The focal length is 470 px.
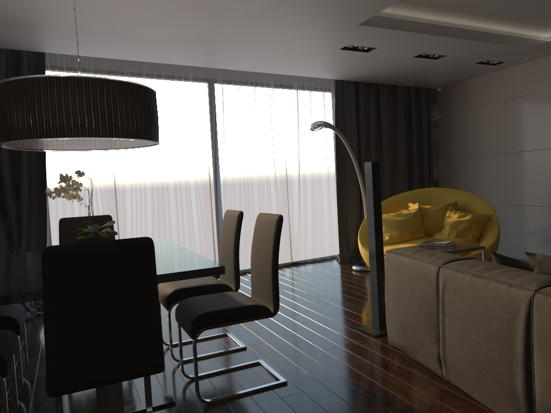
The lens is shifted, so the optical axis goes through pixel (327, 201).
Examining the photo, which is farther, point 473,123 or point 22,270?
point 473,123

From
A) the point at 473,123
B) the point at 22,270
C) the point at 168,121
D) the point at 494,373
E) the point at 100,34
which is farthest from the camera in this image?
the point at 473,123

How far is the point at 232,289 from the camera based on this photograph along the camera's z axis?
331 cm

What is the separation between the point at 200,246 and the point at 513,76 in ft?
14.8

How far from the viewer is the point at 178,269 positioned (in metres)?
2.23

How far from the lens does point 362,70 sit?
591cm

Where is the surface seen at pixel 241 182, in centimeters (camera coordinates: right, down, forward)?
(-111, -25, 608)

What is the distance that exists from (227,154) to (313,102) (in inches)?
59.9

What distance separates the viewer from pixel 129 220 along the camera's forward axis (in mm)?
5335

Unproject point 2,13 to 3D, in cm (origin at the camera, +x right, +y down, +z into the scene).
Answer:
(-240, -139, 350)

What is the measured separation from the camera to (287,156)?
6493 millimetres

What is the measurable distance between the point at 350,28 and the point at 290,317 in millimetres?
2604

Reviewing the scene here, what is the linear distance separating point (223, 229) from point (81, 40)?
2.24 meters

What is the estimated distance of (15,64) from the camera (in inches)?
182

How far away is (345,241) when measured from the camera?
260 inches

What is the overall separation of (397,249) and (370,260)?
46 centimetres

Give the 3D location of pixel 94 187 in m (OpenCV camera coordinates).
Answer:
(-2.51, -0.16, 5.12)

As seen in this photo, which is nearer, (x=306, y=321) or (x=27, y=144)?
(x=27, y=144)

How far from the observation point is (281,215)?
270 cm

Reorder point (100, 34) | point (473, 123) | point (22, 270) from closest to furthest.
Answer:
point (22, 270)
point (100, 34)
point (473, 123)

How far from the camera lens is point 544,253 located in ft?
19.3

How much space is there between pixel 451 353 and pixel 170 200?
13.6 feet

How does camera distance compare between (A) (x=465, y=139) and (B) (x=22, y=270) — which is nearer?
(B) (x=22, y=270)
